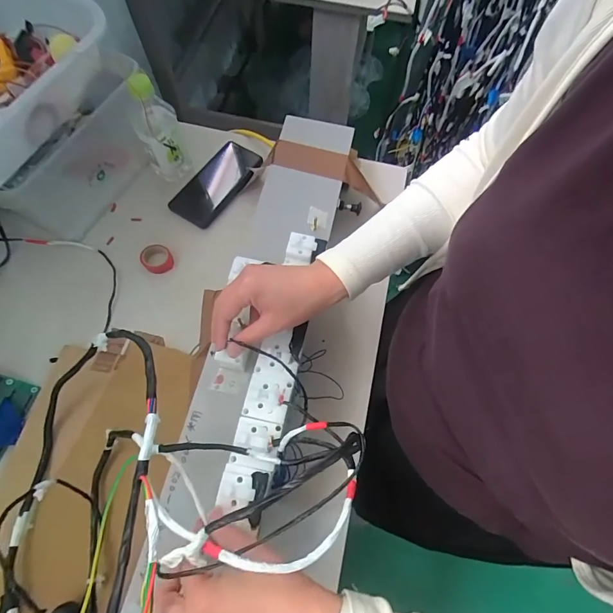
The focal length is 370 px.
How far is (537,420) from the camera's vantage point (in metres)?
0.220

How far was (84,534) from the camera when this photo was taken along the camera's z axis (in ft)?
1.411

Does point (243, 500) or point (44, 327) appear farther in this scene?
point (44, 327)

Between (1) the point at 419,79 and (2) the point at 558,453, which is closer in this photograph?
(2) the point at 558,453

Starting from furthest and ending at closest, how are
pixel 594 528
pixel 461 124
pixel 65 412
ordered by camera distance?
pixel 461 124
pixel 65 412
pixel 594 528

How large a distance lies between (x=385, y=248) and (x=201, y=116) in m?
1.135

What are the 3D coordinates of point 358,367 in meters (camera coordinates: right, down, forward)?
(0.074, 0.086, 0.525)

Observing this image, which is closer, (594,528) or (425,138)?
(594,528)

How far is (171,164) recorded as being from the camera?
2.000ft

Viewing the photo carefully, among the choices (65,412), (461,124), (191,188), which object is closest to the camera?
(65,412)

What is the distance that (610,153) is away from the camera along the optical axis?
185 millimetres

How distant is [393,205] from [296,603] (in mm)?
373

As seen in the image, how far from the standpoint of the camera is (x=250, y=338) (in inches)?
15.06

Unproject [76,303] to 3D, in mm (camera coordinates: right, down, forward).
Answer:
(-348, -4, 565)

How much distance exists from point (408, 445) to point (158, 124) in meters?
0.577

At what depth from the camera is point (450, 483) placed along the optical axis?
0.368m

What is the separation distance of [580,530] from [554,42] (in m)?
0.309

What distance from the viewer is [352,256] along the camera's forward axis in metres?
0.385

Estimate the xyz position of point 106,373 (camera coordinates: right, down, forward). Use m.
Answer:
(-0.267, 0.090, 0.499)

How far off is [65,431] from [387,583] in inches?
16.84

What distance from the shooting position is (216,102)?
6.061ft

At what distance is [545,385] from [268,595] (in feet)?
0.778

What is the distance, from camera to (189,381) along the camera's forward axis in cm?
48.8
